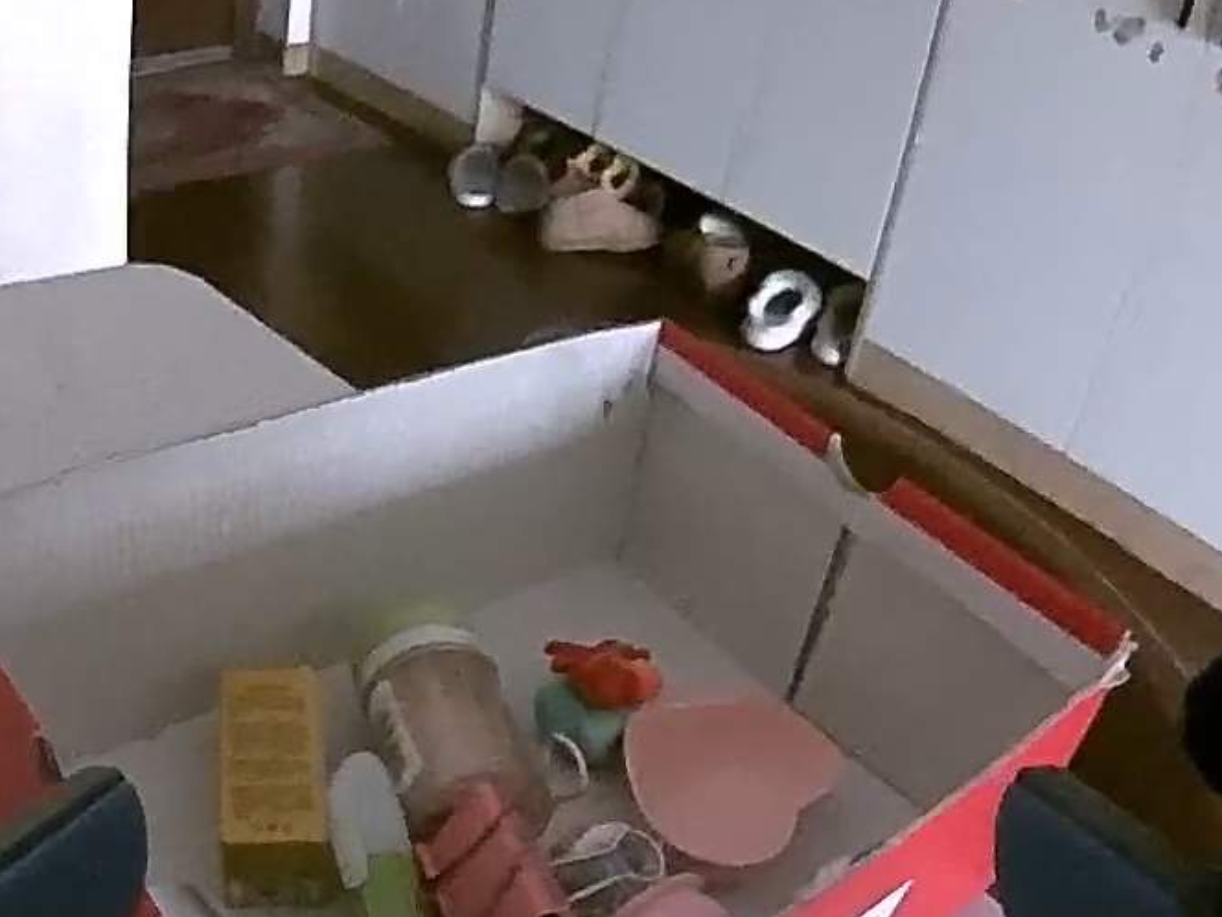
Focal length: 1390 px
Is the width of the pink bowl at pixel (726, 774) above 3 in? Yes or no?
No
